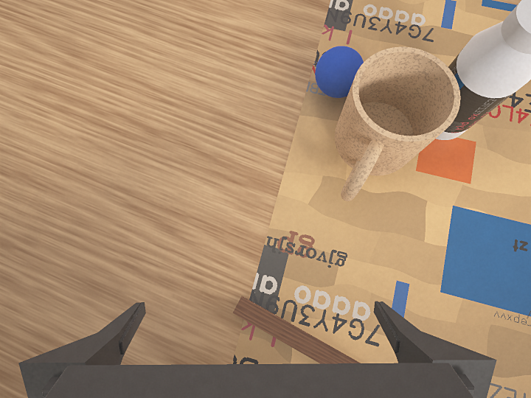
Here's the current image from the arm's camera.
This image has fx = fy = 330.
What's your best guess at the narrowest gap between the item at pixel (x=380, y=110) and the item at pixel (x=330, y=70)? 0.5 centimeters.
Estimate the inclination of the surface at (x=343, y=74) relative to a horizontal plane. 38°.
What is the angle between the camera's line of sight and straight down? 14°.
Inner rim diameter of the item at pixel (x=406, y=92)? 6.4 centimeters.
